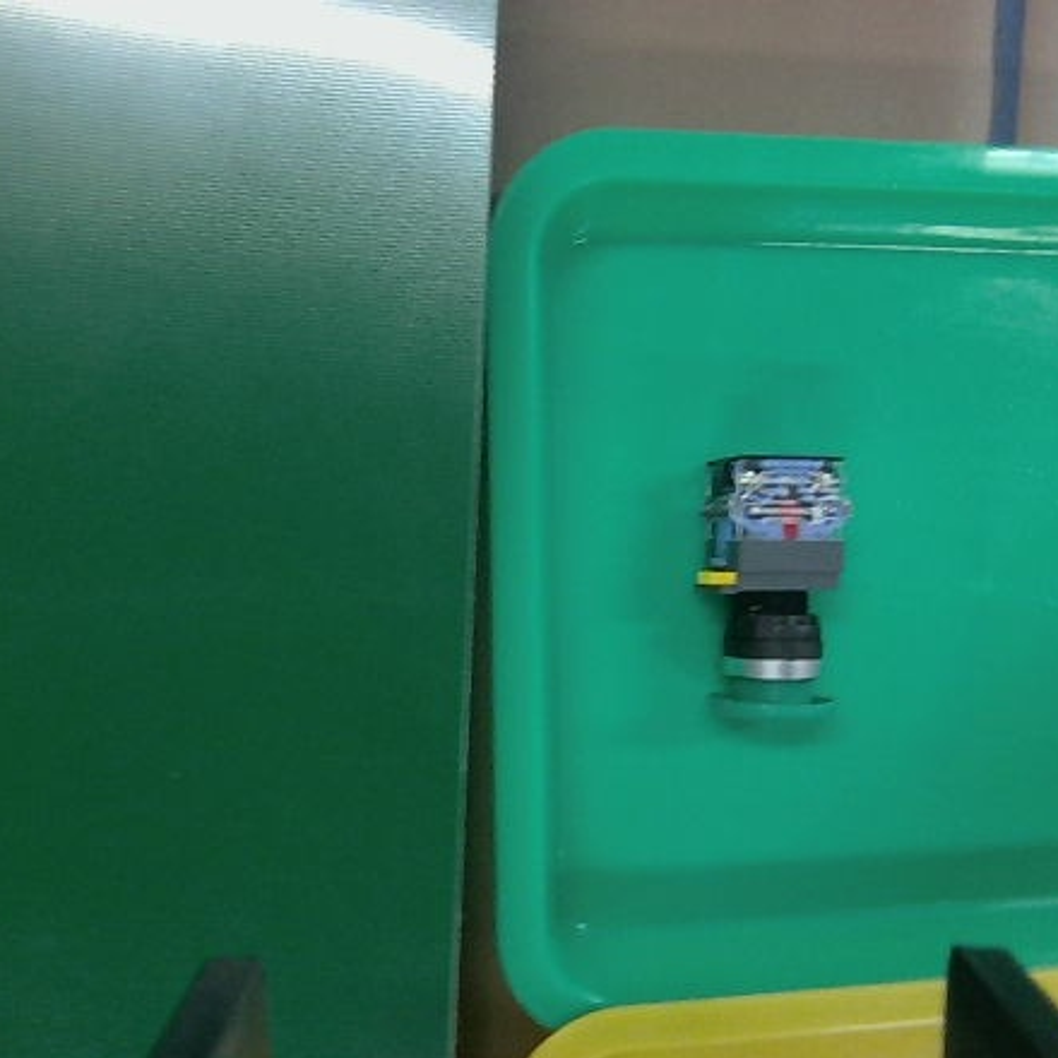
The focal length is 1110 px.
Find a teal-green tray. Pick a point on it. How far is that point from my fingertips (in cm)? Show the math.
Where the fingertips would meet: at (601, 987), depth ~ 16.0 cm
Teal-green tray: at (1027, 337), depth ~ 35.8 cm
Ahead = object depth - fingertip depth = 35.8 - 16.0 = 19.8 cm
Right of the fingertips ~ 15.1 cm
Down from the fingertips ~ -13.5 cm
Distance = sqrt(ahead**2 + right**2 + down**2) = sqrt(19.8**2 + 15.1**2 + (-13.5)**2) = 28.3 cm
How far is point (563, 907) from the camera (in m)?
0.345
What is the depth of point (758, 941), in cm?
35.2
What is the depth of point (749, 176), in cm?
30.9
